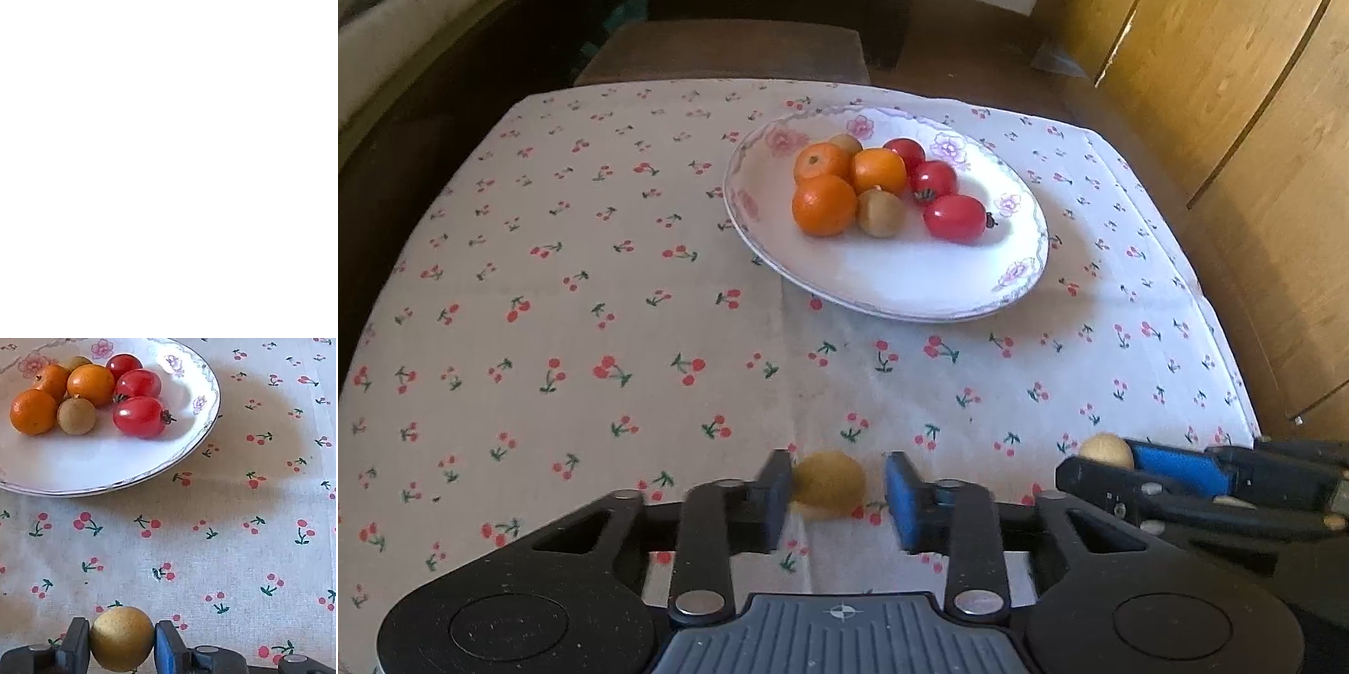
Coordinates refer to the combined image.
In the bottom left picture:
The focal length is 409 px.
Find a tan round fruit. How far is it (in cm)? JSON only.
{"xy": [121, 639], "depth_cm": 13.6}
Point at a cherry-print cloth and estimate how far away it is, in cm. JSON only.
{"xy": [307, 494], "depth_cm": 24.0}
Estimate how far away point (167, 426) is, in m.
0.277
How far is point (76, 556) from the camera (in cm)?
23.9
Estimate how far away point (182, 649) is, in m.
0.113
